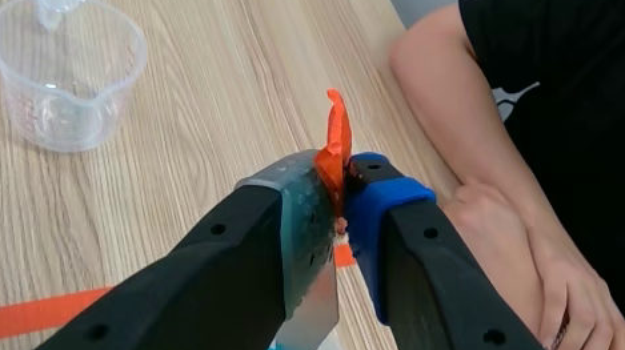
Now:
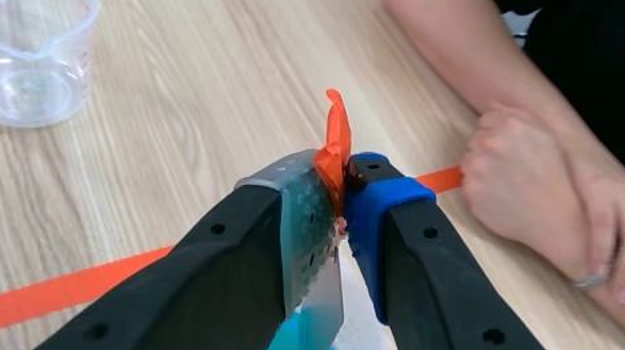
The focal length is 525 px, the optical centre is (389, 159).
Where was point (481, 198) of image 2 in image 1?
hidden
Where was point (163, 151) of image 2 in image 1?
[177, 185]
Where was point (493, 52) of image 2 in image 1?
[481, 128]
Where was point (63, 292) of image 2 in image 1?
[78, 306]
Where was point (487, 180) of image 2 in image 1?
hidden
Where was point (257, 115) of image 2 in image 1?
[264, 160]
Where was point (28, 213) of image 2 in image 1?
[54, 230]
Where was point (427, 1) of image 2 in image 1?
[428, 72]
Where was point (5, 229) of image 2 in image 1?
[33, 243]
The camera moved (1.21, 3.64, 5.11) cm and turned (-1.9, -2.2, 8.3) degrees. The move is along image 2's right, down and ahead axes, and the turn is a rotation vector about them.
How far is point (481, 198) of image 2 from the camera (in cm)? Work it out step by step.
Match in image 1: hidden, so can't triangulate
Estimated depth ≈ 40.8 cm
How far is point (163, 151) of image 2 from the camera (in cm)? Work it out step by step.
Match in image 1: (177, 185)
Lens distortion: small
Corrected for the turn = (177, 185) rotated by (1.9, 2.2, -8.3) degrees = (205, 196)
Disparity in y = 196 - 151 = 45 px
Pixels from centre = 196 - 159 = 37 px
Depth = (focal length * move down - pixels from centre * move ahead) / disparity = (525 * 3.64 - 37 * 5.11) / 45 = (1911 - 189.07) / 45 = 1721.93 / 45 = 38.3 cm
